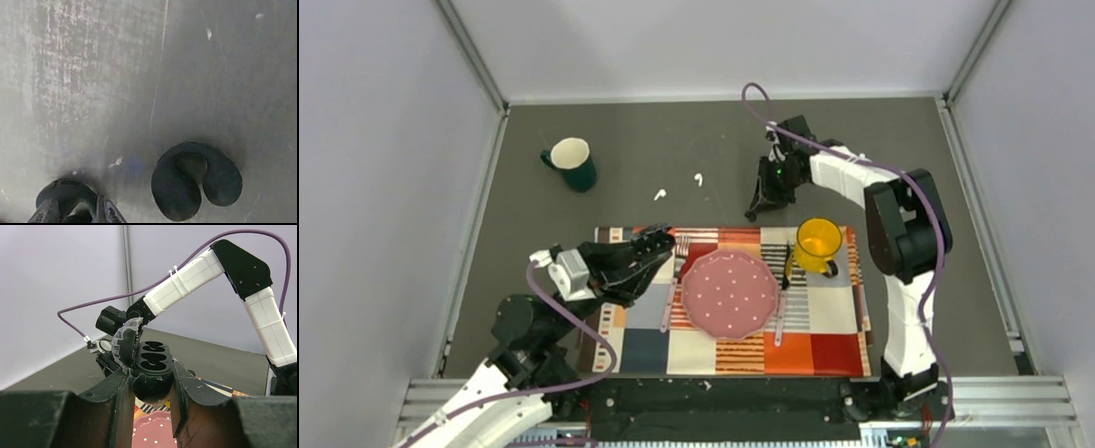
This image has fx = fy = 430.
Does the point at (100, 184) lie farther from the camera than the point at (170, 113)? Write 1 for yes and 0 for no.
1

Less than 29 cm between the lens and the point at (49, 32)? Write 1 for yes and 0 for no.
1

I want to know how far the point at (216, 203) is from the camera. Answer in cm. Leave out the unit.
12.9

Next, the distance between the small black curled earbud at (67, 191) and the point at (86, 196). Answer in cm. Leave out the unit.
0.7

